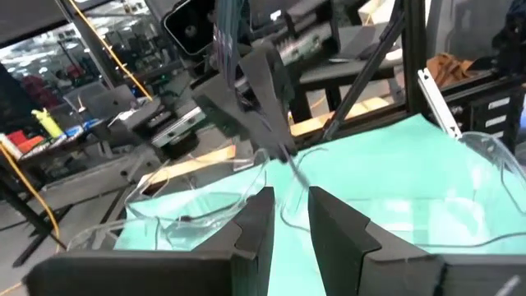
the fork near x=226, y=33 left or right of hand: Left.
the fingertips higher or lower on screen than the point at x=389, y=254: Higher.
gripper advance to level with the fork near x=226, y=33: 106 millimeters.
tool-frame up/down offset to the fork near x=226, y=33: Up by 69 millimeters.
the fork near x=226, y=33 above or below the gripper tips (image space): Above.
